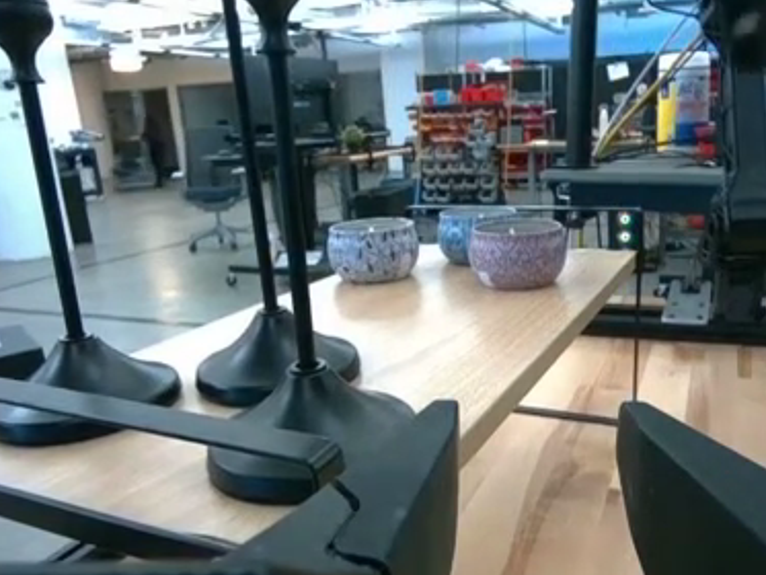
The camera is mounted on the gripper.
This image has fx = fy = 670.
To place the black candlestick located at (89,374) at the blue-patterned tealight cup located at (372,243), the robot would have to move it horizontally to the right in the image.
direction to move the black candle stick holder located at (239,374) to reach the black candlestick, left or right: left
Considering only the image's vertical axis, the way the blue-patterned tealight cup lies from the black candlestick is up.
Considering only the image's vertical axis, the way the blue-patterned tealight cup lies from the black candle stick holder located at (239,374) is up.
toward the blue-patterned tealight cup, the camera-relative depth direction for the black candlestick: farther
